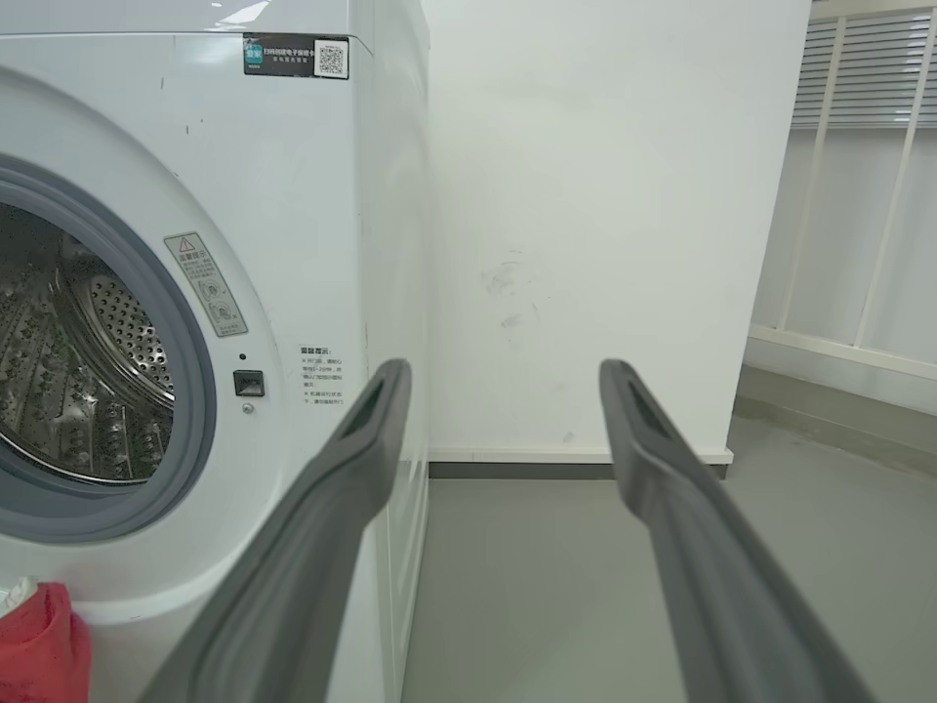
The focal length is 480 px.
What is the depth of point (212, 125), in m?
0.314
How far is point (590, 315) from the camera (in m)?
1.028
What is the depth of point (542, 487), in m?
1.101
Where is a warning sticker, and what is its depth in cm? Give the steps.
Position in the image: (185, 245)
Edge pixels: (179, 234), (235, 334)
Apparent size = √((235 − 179)² + (334 − 234)²) = 115 px
True size ≈ 8.3 cm
Distance from the camera = focal length × true size ÷ apparent size = 480 × 8.3 ÷ 115 = 34.6 cm
